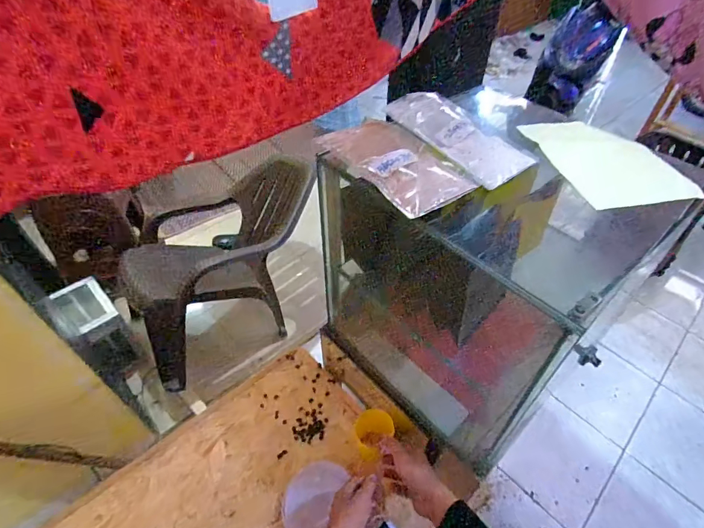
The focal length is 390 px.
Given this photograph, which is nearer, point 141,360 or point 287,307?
point 141,360

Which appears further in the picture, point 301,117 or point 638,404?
point 638,404

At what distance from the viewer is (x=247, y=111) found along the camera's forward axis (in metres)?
0.98

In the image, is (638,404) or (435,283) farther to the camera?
(638,404)

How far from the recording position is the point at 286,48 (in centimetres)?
101.5

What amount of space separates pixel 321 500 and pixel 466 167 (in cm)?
57.7

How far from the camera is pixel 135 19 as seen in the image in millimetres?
748

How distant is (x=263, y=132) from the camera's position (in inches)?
41.56

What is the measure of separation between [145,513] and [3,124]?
2.258 ft

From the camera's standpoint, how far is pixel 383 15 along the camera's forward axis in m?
1.21

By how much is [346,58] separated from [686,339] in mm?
2007

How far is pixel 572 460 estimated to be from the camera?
1398 mm

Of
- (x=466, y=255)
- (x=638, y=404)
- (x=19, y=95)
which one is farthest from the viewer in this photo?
(x=638, y=404)

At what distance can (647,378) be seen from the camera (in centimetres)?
160.3

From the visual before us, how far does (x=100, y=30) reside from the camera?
0.72 metres

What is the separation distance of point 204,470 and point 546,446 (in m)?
1.23

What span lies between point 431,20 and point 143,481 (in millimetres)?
1541

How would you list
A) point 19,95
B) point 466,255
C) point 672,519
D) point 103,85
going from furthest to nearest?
point 672,519, point 103,85, point 19,95, point 466,255

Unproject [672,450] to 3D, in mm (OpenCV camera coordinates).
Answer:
(1238, 719, 1427)

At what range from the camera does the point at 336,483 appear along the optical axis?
0.68 m

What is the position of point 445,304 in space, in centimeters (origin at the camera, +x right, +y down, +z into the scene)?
(16.9, 7.2, 69.0)

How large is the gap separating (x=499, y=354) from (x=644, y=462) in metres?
1.27

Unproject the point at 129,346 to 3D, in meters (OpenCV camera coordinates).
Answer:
(-0.851, 0.318, 1.595)
